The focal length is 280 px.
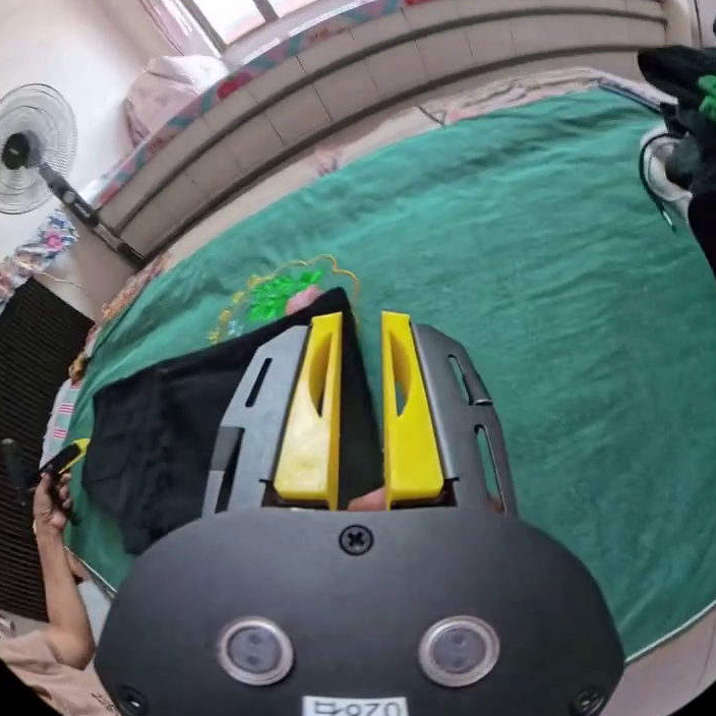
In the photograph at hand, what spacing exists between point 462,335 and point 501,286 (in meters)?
0.174

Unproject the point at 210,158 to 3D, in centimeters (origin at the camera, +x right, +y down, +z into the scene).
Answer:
(-170.6, -220.8, 245.9)

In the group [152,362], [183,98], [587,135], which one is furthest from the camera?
[183,98]

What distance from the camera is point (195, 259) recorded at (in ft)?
5.071

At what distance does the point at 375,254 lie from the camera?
2.959 ft

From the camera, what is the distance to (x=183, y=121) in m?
2.008

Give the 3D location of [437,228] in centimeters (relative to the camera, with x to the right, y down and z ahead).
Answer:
(26.0, -41.4, 83.5)

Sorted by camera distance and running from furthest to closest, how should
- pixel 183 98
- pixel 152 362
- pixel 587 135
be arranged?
1. pixel 183 98
2. pixel 152 362
3. pixel 587 135

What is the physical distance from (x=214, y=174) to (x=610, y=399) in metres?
3.810

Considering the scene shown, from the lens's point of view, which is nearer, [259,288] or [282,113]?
[259,288]

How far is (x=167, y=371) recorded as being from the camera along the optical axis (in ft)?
3.433

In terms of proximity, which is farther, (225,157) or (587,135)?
(225,157)

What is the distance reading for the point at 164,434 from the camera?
2.974 feet

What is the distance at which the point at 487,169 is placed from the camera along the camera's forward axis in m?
0.859

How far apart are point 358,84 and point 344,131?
54.7 cm

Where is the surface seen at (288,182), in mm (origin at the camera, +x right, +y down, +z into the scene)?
(-455, -1111, 1573)

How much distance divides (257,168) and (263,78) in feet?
3.375

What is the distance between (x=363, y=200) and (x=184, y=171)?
2916 millimetres

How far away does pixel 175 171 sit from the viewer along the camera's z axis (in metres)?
2.459

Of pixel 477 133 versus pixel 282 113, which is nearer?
pixel 477 133

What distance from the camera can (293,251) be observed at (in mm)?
1142

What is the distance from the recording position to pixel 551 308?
57.9 cm

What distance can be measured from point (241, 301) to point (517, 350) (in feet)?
3.507
